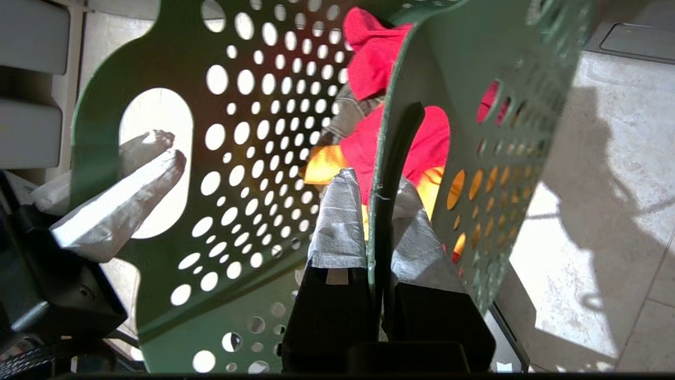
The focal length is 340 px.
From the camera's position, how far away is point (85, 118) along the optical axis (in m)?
0.157

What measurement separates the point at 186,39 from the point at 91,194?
98 mm

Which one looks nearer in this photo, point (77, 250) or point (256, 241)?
point (77, 250)

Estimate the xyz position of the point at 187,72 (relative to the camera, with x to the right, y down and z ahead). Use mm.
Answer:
(-81, -64, 183)

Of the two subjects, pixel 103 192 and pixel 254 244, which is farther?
pixel 254 244

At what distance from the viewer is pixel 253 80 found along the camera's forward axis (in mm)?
223

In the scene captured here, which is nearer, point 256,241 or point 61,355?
point 61,355

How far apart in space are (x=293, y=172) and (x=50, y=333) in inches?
7.09

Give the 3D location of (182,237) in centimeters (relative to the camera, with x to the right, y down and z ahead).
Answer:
(-10.0, 3.0, 22.0)

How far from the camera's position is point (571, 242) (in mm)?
594

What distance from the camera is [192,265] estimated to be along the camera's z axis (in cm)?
23.1

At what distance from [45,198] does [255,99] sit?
129mm

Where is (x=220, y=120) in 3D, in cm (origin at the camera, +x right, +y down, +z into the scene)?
(-7.3, -4.4, 21.1)

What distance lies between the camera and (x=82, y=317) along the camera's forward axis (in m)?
0.163

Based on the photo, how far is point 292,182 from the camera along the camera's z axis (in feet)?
0.941

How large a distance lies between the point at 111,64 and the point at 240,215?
123 millimetres

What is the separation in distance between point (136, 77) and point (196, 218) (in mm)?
94

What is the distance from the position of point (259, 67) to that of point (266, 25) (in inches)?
1.03

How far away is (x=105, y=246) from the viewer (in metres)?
0.184

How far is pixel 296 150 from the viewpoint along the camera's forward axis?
0.285 metres

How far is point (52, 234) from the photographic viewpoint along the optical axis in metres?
0.169
